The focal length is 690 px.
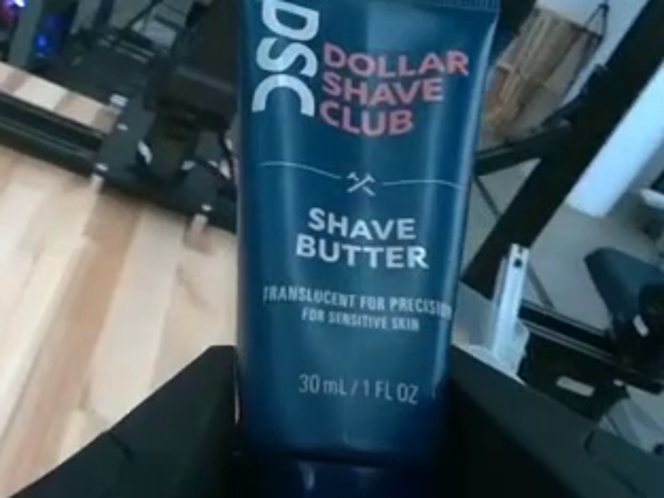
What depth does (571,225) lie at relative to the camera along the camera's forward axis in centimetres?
389.4

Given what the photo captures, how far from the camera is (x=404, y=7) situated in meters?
0.09

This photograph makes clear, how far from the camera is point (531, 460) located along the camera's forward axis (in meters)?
0.07

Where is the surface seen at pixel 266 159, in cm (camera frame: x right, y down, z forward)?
(-0.9, -1.2, 9.1)

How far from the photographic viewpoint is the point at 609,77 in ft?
2.15

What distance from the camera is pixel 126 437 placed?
0.07 meters

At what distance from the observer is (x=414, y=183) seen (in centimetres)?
9.1

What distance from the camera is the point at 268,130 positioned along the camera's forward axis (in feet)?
0.30

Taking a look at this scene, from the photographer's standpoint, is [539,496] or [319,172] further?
[319,172]

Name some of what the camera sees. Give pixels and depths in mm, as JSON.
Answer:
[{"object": "dark navy tube", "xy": [361, 191], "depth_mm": 91}]

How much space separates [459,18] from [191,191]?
0.61 m

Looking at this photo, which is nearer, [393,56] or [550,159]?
[393,56]

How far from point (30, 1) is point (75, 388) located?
1.78 m

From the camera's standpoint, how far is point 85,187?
645mm

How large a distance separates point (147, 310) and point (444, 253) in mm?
475

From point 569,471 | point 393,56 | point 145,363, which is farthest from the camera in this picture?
point 145,363

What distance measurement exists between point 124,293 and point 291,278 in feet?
1.58

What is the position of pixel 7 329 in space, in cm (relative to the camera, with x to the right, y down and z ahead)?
(-22.1, 5.5, 44.9)
